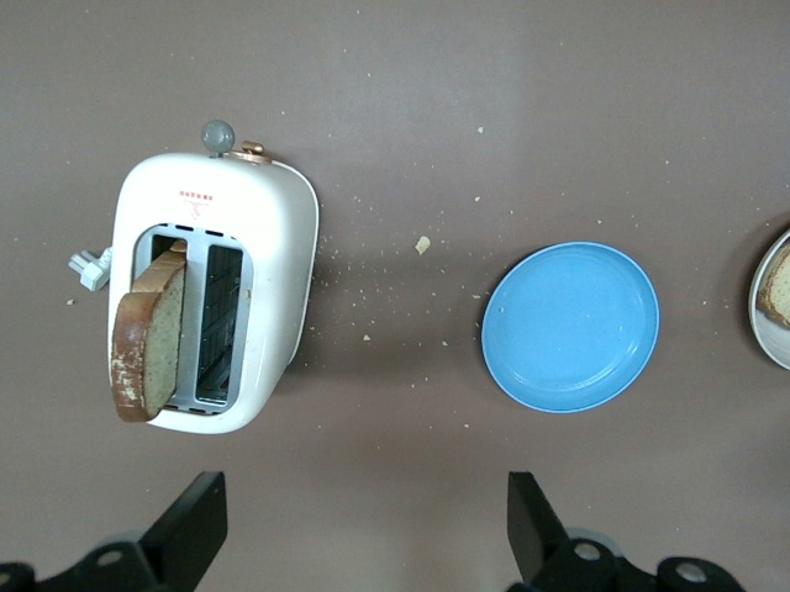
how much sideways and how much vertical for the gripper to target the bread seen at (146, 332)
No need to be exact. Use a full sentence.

You point straight at the bread seen at (146, 332) after moving 15 centimetres to the left and 3 centimetres up.

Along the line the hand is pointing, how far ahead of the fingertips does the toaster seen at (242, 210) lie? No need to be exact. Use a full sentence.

The approach depth from the fingertips to the toaster is about 19 centimetres.

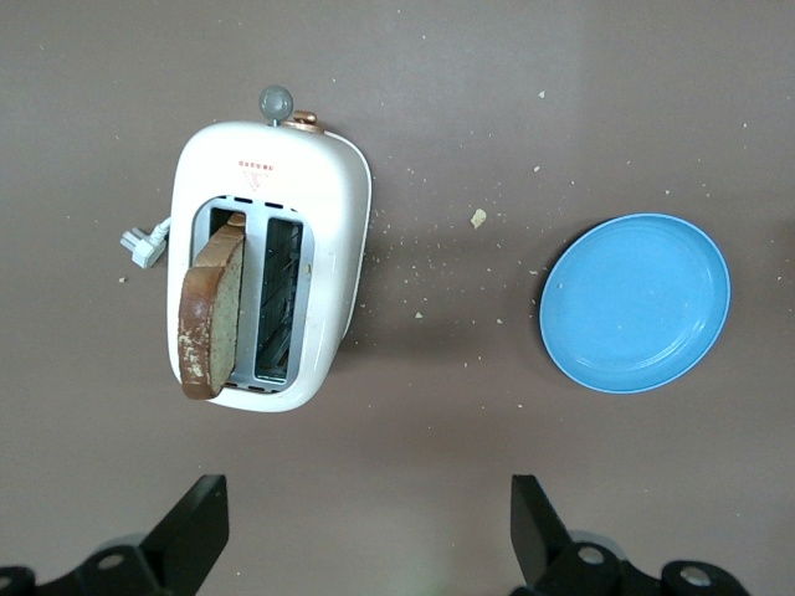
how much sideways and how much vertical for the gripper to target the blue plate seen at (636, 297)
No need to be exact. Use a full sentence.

You point straight at the blue plate after moving 26 centimetres to the right and 4 centimetres up.

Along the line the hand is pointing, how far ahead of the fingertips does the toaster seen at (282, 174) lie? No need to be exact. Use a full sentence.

The approach depth from the fingertips to the toaster is about 18 centimetres.

